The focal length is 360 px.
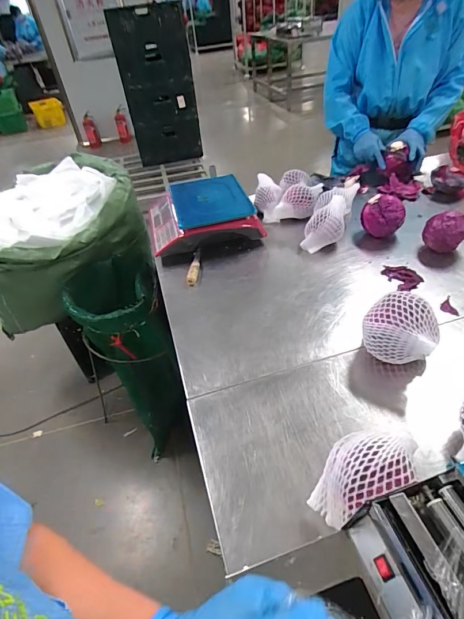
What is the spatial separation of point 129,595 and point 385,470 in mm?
322

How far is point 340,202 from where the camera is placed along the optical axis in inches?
40.48

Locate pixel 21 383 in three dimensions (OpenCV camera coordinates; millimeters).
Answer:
(-1047, 368, 1799)

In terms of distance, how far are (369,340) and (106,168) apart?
108.8 cm

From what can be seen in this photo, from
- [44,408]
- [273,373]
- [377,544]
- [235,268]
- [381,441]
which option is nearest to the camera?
[377,544]

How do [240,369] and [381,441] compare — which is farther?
[240,369]

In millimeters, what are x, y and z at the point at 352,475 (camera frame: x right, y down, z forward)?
(153, 211, 460)

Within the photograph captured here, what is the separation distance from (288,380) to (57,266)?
0.849m

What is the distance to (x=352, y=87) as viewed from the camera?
1.342 meters

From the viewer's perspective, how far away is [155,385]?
156.3cm

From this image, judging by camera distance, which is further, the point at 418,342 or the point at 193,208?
the point at 193,208

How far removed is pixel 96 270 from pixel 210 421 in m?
0.893

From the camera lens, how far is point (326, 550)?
39.6 cm

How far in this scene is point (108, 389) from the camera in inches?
64.65

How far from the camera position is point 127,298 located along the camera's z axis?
1.430m

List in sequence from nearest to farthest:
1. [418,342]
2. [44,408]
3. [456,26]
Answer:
[418,342], [456,26], [44,408]

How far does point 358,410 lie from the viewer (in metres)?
0.648

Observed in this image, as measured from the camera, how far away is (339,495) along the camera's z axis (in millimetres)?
470

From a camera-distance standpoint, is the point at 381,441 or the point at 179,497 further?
the point at 179,497

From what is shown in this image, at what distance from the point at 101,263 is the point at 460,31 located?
4.686 feet

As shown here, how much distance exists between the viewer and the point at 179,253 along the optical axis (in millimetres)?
1071

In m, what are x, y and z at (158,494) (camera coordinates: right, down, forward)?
(-0.268, 0.672, 1.312)

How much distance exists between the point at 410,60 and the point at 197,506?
1700 millimetres
